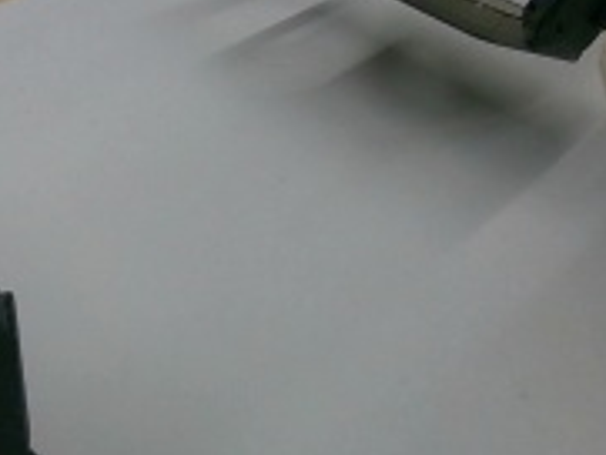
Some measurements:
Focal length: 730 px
What distance is the spot at (x=433, y=259) from the camera at? (in inches) About 10.2 inches.
Compute the depth difference, the spot at (x=165, y=28) minus the spot at (x=256, y=225). (in inches) About 4.7 inches.
Give me the range from the camera to the spot at (x=497, y=8). (in inches) About 11.1 inches.
Of the spot at (x=323, y=178) and the spot at (x=356, y=276), which is a longer way from the camera? The spot at (x=323, y=178).
What depth does the camera see the spot at (x=550, y=41) at? (in inches) About 10.5 inches.
